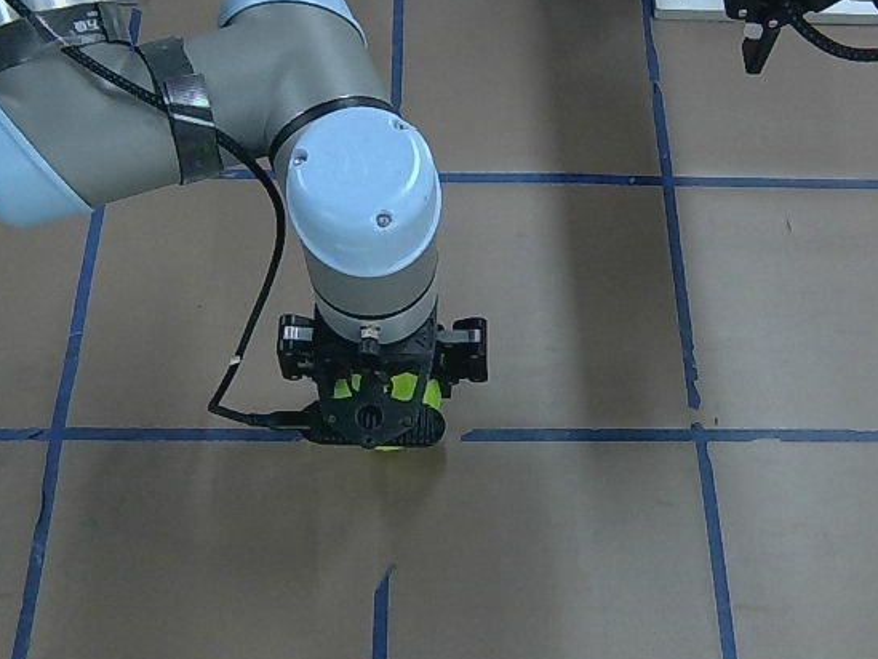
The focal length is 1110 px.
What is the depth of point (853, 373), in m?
0.90
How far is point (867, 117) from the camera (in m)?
1.03
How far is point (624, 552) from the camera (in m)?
0.82
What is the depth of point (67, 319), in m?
0.89
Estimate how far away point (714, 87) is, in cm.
103.7
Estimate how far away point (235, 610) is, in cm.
78.1
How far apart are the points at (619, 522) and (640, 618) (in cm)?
7.1
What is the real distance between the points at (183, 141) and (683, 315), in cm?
47.2
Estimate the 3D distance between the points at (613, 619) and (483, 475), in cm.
13.9
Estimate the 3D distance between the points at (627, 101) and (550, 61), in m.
0.08
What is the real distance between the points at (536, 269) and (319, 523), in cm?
27.5
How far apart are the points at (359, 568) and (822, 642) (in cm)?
33.5
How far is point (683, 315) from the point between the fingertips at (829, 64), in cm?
33.5
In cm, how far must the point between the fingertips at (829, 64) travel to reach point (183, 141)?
35.6
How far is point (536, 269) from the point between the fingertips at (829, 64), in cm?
36.4
